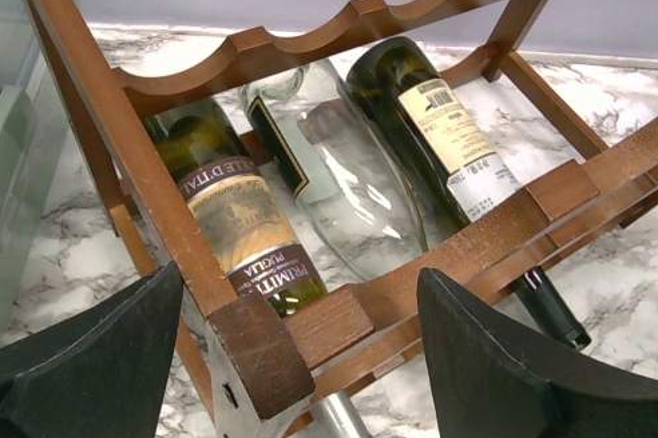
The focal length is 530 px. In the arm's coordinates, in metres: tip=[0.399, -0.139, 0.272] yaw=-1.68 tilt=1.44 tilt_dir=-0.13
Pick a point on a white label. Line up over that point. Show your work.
White label: pixel (446, 142)
Spot straight below the gripper: (247, 434)
Error right in the image ≈ 0.134 m
Error up in the image ≈ 0.205 m
Image right, in the arm's axes = (cos(yaw), sin(yaw)) = (cos(-1.68), sin(-1.68)) = (-0.109, -0.994)
Image up, in the arm's axes = (-sin(yaw), cos(yaw)) = (0.994, -0.109)
Move = error right · image right + error up · image up = 0.134 · (-0.109, -0.994) + 0.205 · (0.994, -0.109) = (0.189, -0.156) m
Goal = tip + move = (0.399, -0.139) + (0.189, -0.156) = (0.588, -0.295) m
Length of the move = √(0.189² + (-0.156)²) = 0.245 m
Lined up to begin with (within 0.02 m)? 0.245 ≥ 0.02, so no
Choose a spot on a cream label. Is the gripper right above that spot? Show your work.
Cream label: pixel (241, 239)
Spot straight below the gripper: (247, 434)
Error right in the image ≈ -0.017 m
Error up in the image ≈ 0.103 m
Image right, in the arm's axes = (cos(yaw), sin(yaw)) = (cos(-1.68), sin(-1.68)) = (-0.109, -0.994)
Image up, in the arm's axes = (-sin(yaw), cos(yaw)) = (0.994, -0.109)
Move = error right · image right + error up · image up = -0.017 · (-0.109, -0.994) + 0.103 · (0.994, -0.109) = (0.104, 0.006) m
Goal = tip + move = (0.399, -0.139) + (0.104, 0.006) = (0.503, -0.133) m
Length of the move = √(0.104² + 0.006²) = 0.104 m
Lined up (within 0.02 m)? 0.104 ≥ 0.02, so no
